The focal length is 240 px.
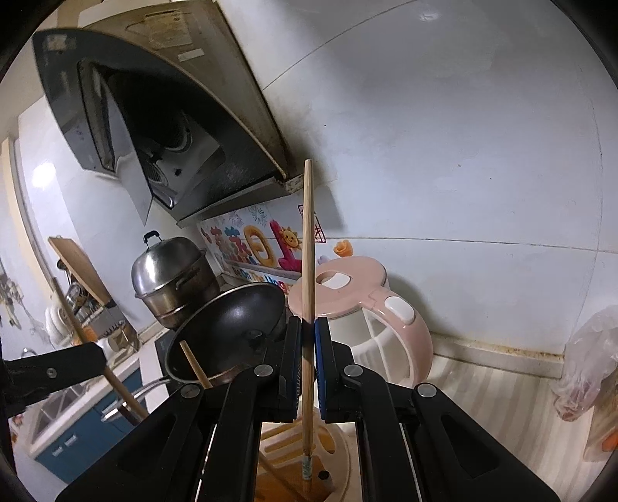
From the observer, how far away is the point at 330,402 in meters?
0.069

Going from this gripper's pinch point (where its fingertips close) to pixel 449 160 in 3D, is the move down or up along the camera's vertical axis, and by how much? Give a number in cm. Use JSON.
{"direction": "up", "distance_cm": 15.2}

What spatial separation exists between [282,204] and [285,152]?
0.122 metres

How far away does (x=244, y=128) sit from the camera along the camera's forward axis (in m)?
0.263

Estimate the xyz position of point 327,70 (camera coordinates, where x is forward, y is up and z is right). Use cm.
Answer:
(24.0, 25.5, 2.6)

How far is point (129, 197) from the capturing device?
79.9 cm

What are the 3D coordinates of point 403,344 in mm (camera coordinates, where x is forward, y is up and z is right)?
(216, -82, 96)

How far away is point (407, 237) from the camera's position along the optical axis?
1.050 ft

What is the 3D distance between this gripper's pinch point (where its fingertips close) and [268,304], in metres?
0.434

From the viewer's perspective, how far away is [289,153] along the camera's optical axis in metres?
0.381

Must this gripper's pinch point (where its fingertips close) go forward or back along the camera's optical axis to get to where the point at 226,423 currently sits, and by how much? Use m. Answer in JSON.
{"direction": "back", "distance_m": 0.077}

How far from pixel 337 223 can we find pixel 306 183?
0.270m

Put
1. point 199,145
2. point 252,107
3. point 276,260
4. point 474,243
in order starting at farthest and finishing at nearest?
point 276,260
point 199,145
point 252,107
point 474,243

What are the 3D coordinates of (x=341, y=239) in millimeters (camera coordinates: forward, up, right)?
(422, 41, 61)

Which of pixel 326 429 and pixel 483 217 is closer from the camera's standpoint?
pixel 326 429

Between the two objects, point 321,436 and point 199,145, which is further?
point 199,145

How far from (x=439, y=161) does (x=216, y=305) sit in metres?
0.595

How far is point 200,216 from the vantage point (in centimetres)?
63.0

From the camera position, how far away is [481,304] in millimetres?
277

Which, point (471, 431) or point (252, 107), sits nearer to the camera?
point (471, 431)

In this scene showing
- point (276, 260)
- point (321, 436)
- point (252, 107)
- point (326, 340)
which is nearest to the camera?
point (326, 340)

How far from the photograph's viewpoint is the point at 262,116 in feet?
1.100

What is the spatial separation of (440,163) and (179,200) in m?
0.769

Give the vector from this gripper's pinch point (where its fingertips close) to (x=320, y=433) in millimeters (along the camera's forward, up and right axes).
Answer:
(24, -99, 9)

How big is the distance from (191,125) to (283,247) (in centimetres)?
35.2

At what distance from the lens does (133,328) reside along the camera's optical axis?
859 millimetres

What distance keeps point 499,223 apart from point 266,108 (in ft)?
1.271
